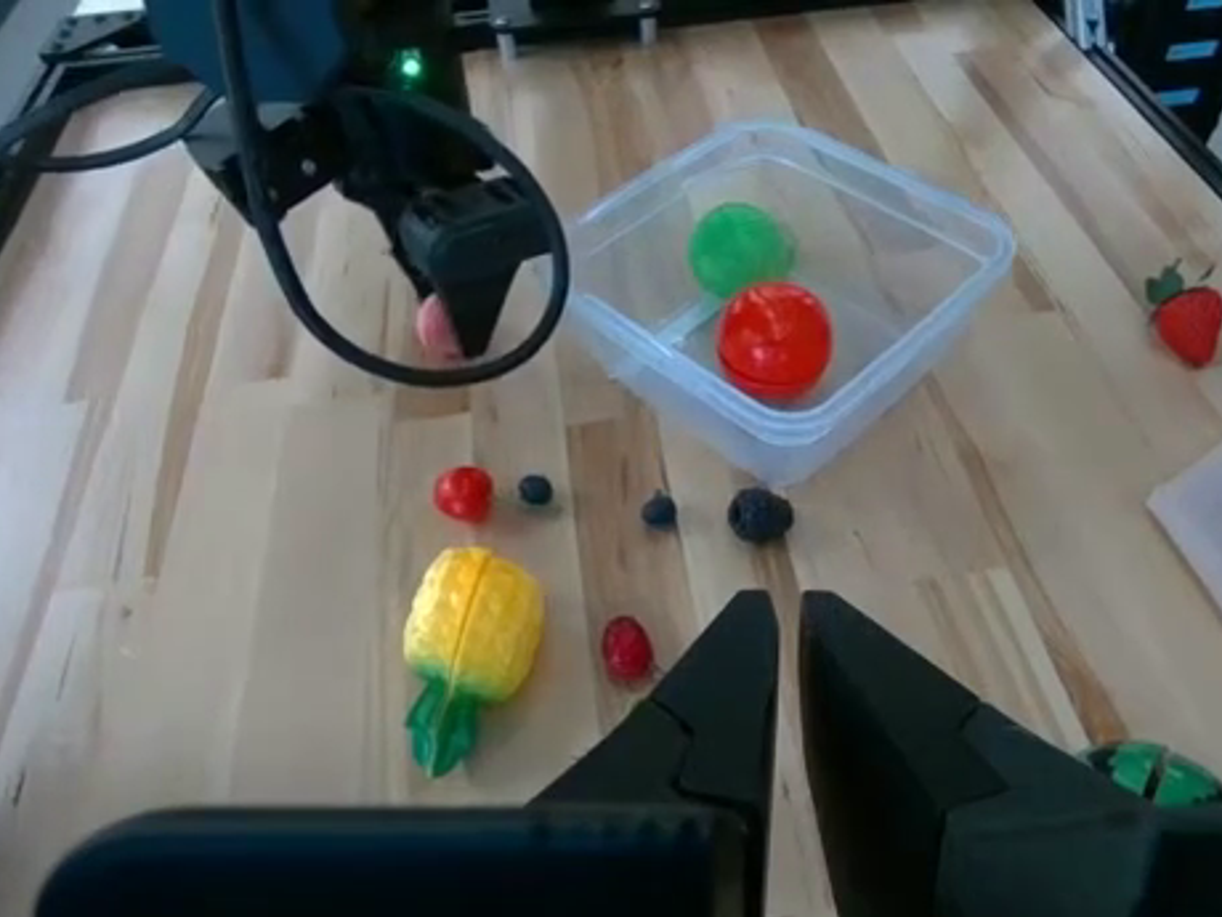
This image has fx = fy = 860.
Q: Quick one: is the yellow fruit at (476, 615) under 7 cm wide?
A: yes
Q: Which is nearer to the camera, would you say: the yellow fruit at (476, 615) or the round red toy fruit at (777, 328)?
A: the yellow fruit
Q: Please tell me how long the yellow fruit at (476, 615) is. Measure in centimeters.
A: 7.5 cm
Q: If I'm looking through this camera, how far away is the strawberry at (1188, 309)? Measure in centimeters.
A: 42.2 cm
